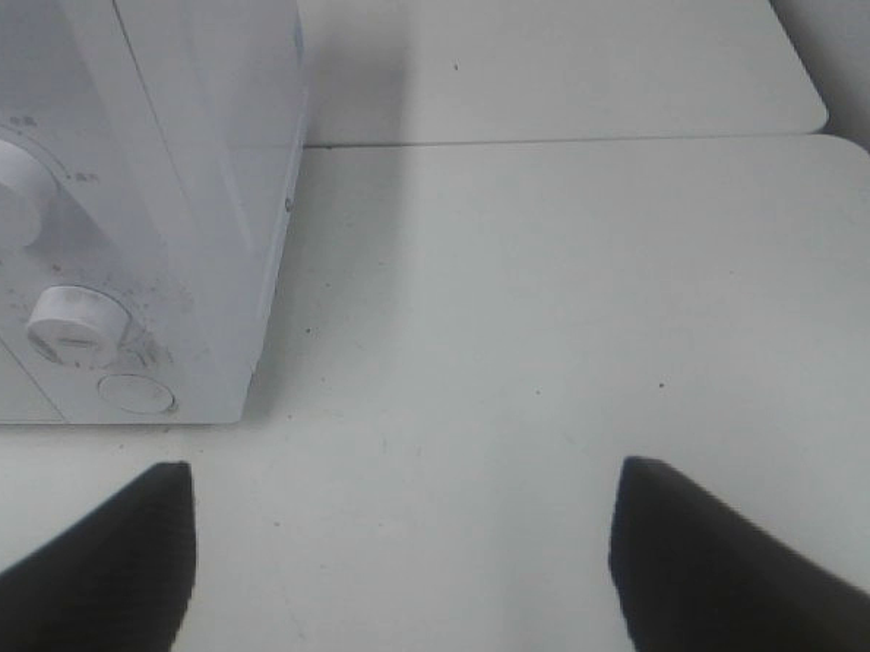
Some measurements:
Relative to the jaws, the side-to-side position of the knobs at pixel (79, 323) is 12.4 cm left.
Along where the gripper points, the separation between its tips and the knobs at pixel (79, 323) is 17.3 cm.
